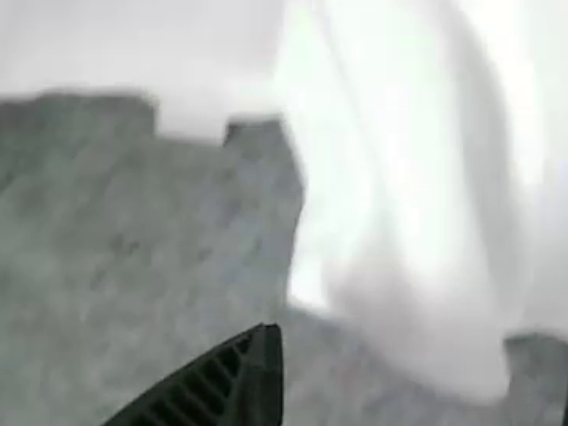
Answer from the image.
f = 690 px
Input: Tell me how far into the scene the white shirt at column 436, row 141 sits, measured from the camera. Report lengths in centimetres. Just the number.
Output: 12.7
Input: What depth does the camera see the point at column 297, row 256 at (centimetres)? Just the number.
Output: 14.8
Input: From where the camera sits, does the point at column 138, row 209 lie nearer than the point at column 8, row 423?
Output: Yes
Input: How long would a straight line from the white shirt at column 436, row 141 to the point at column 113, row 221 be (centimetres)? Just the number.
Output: 7.2
